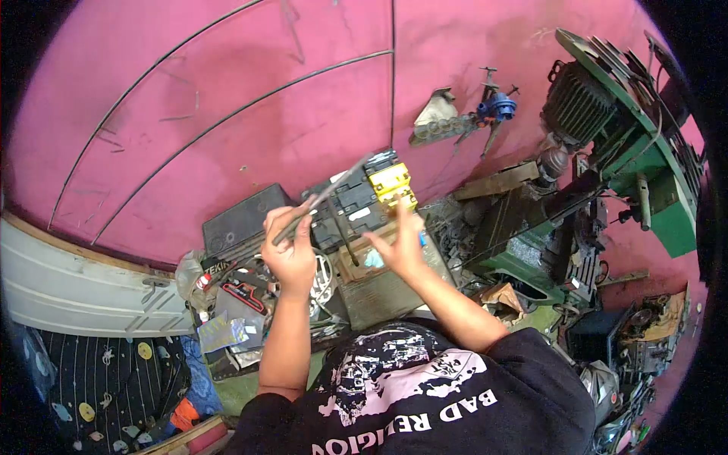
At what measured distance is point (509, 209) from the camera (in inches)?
41.01

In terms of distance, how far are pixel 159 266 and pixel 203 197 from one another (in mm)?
433

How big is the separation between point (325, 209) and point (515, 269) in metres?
0.982

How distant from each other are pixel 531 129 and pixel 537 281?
1337 millimetres

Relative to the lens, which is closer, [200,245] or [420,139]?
[420,139]

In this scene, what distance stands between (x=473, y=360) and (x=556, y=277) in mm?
1085

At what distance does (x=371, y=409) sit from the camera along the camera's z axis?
220 millimetres

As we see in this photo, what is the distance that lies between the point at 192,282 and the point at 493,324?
0.992 meters

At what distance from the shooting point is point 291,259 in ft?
0.979

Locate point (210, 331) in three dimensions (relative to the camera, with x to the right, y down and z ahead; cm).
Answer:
(-54.9, 38.4, 68.2)

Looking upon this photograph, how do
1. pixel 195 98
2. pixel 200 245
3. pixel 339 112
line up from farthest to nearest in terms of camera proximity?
1. pixel 200 245
2. pixel 339 112
3. pixel 195 98

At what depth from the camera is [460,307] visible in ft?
1.252

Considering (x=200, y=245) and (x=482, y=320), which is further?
(x=200, y=245)

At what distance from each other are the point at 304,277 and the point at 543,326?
1906mm

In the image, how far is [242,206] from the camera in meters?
0.628

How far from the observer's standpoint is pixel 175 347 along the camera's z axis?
1422 mm

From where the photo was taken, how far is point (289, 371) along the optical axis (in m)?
0.333

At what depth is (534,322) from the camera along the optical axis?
1311 mm

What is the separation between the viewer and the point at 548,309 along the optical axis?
125.0cm

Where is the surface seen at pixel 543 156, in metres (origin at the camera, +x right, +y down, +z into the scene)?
(1.427, -0.552, 1.306)

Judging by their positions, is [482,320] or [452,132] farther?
[452,132]

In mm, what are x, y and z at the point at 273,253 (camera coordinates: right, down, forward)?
(-109, 32, 289)

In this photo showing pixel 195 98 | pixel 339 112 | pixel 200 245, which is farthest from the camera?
pixel 200 245
